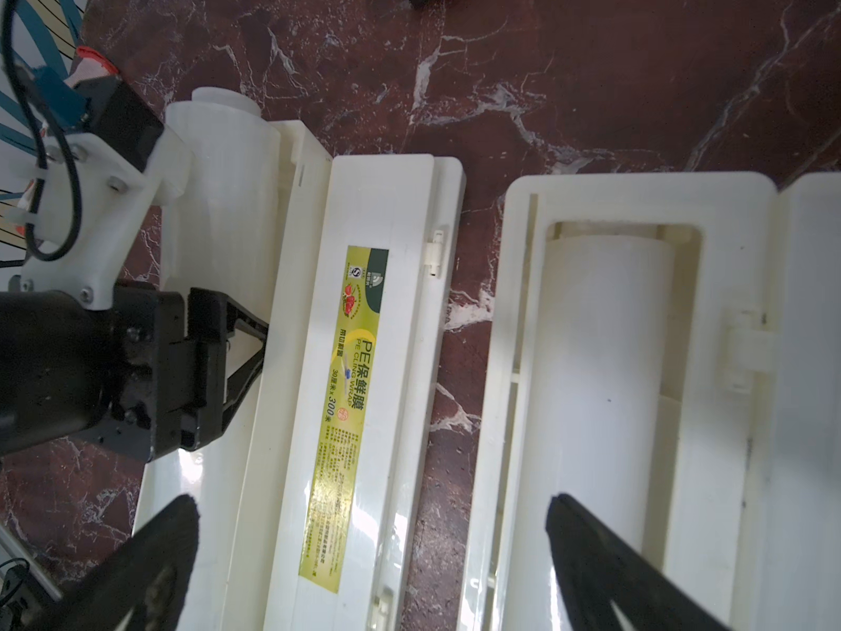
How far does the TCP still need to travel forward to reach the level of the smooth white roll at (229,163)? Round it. ~0.16 metres
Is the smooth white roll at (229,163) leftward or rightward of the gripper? left
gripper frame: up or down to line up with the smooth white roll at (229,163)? up
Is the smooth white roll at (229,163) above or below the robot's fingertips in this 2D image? above
